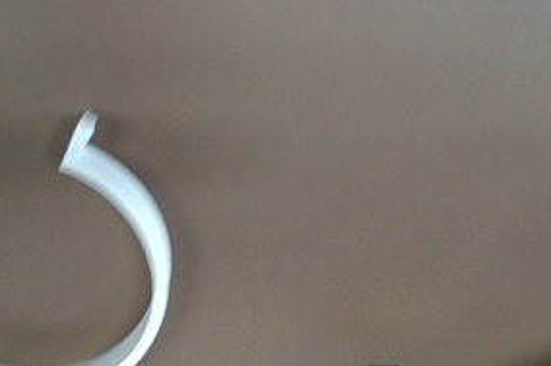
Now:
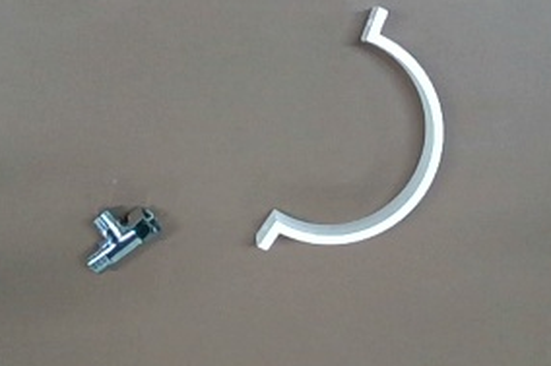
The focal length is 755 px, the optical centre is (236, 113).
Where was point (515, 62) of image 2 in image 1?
[279, 187]
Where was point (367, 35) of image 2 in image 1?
[70, 158]
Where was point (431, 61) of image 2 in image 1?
[167, 179]
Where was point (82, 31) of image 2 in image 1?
out of view
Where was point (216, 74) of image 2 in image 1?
out of view
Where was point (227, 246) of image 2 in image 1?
out of view
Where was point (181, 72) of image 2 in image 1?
out of view
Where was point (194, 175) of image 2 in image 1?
out of view
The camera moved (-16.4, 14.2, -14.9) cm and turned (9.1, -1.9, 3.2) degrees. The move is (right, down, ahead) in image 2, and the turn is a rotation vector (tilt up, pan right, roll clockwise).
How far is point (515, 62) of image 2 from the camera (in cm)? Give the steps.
In image 1: (279, 187)
Lens distortion: small
With the camera's turn undone = (279, 187) rotated by (-9.1, 1.9, -3.2) degrees = (313, 308)
Shift in y = 308 − 62 = 246 px
Pixels from centre = 308 − 113 = 195 px
Depth = (focal length × move down − pixels from centre × move ahead) / shift = (755 × 14.2 − 195 × (-14.9)) / 246 = (10721 − (-2905.5)) / 246 = 13626.5 / 246 = 55.4 cm
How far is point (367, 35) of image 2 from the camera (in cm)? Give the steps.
In image 1: (70, 158)
Lens distortion: small
With the camera's turn undone = (70, 158) rotated by (-9.1, 1.9, -3.2) degrees = (99, 289)
Shift in x = 99 − 367 = -268 px
Pixels from centre = 99 − 236 = -137 px
Depth = (focal length × move right − pixels from centre × move ahead) / shift = (755 × (-16.4) − (-137) × (-14.9)) / (-268) = (-12382 − 2041.3) / (-268) = -14423.3 / (-268) = 53.8 cm
